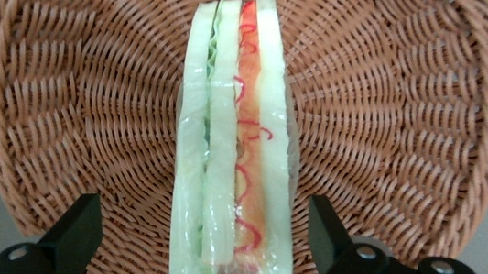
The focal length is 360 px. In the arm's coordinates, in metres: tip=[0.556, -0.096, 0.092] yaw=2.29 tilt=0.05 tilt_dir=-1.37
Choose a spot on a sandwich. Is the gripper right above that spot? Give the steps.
Sandwich: at (233, 147)
Where the gripper would land: (207, 200)
Offset right in the image ≈ 0.012 m
Offset up in the image ≈ 0.028 m
Image right, in the arm's axes = (cos(yaw), sin(yaw)) = (cos(2.29), sin(2.29)) = (-0.659, 0.752)
Image up, in the arm's axes = (-sin(yaw), cos(yaw)) = (-0.752, -0.659)
Move = offset right × image right + offset up × image up = 0.012 × (-0.659, 0.752) + 0.028 × (-0.752, -0.659) = (-0.029, -0.009) m
New position = tip + move = (0.556, -0.096) + (-0.029, -0.009) = (0.527, -0.105) m
Length of the move = √((-0.029)² + (-0.009)²) = 0.030 m
Lined up (within 0.02 m)? 0.030 ≥ 0.02, so no
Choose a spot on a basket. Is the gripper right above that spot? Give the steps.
Basket: at (395, 92)
Where the gripper would land: (207, 200)
Offset right in the image ≈ 0.117 m
Offset up in the image ≈ 0.037 m
Image right, in the arm's axes = (cos(yaw), sin(yaw)) = (cos(2.29), sin(2.29)) = (-0.659, 0.752)
Image up, in the arm's axes = (-sin(yaw), cos(yaw)) = (-0.752, -0.659)
Move = offset right × image right + offset up × image up = 0.117 × (-0.659, 0.752) + 0.037 × (-0.752, -0.659) = (-0.105, 0.064) m
New position = tip + move = (0.556, -0.096) + (-0.105, 0.064) = (0.451, -0.032) m
Length of the move = √((-0.105)² + 0.064²) = 0.123 m
Lined up (within 0.02 m)? 0.123 ≥ 0.02, so no
